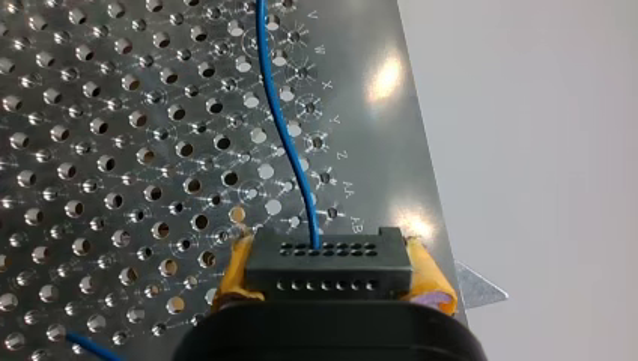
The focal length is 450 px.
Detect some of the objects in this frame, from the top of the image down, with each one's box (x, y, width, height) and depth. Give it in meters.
- perforated metal board: [0, 0, 456, 359]; 0.240 m
- gray triangular metal piece: [454, 260, 55, 50]; 0.269 m

